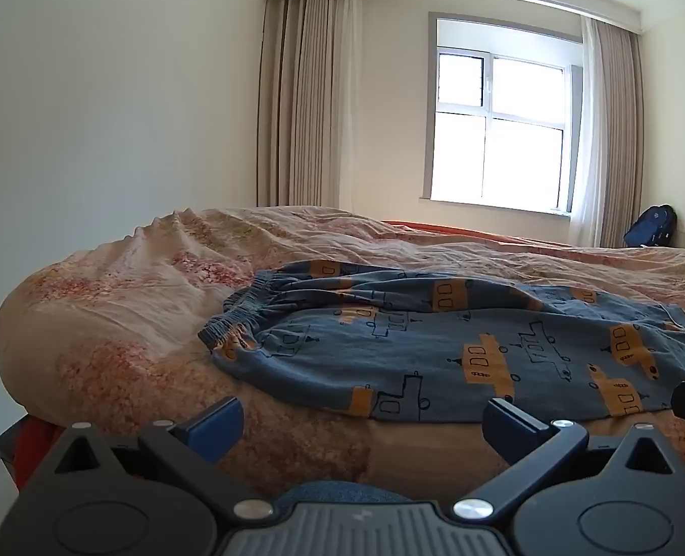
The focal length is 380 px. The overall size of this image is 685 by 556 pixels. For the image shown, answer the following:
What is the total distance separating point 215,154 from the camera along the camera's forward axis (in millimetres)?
2316

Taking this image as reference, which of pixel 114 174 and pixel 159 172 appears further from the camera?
pixel 159 172

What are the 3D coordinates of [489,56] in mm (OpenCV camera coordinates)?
(1415, -2258, 3057)

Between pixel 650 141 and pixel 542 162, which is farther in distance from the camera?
pixel 542 162

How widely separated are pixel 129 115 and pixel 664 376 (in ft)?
6.570

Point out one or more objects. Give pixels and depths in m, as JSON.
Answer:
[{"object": "elastic waistband", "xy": [242, 308], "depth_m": 0.377}, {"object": "bed", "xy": [106, 343], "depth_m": 0.301}]

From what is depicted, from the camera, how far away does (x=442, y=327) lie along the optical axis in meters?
0.362

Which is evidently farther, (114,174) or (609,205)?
(609,205)

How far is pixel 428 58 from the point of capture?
8.617ft

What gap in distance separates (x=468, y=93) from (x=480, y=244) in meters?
3.125

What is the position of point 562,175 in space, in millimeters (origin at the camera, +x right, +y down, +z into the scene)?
(2171, -1074, 3188)

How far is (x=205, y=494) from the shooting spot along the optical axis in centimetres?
6.0

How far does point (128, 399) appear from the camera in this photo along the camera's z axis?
26.3cm

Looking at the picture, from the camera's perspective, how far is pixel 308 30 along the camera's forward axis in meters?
2.579

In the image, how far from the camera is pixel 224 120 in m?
2.351

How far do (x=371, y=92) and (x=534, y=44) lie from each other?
5.422ft

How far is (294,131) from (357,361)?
9.288 ft

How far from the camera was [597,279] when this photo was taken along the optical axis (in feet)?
1.818
